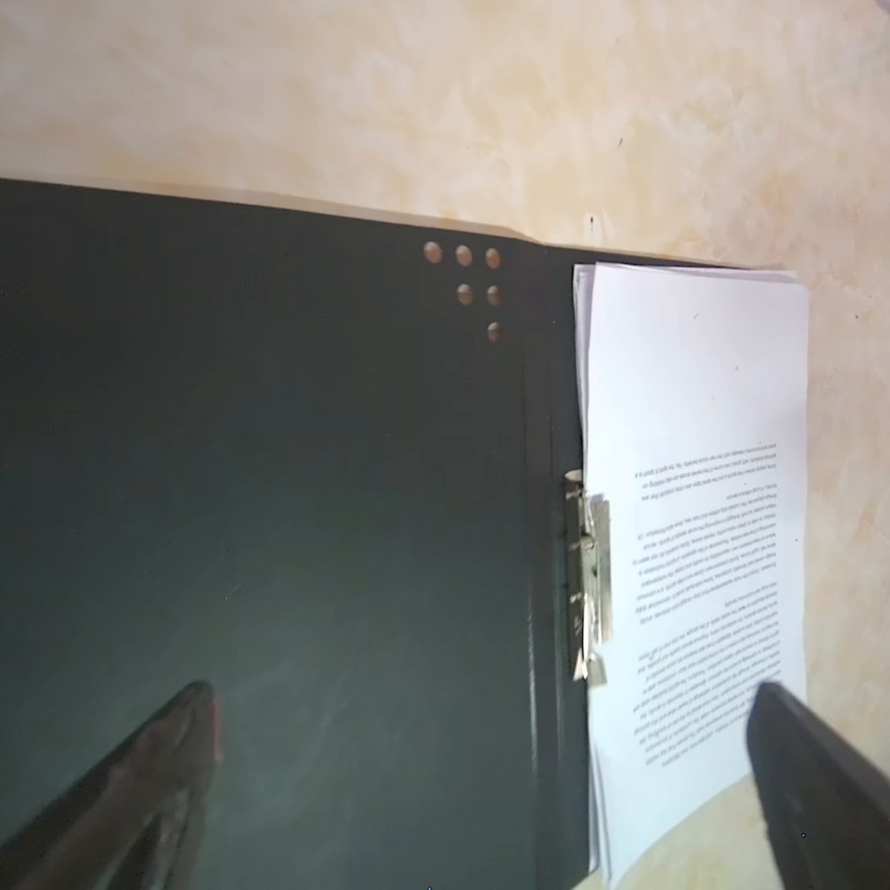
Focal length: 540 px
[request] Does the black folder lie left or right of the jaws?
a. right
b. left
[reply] b.
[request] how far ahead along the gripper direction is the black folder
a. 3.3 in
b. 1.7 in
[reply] a.
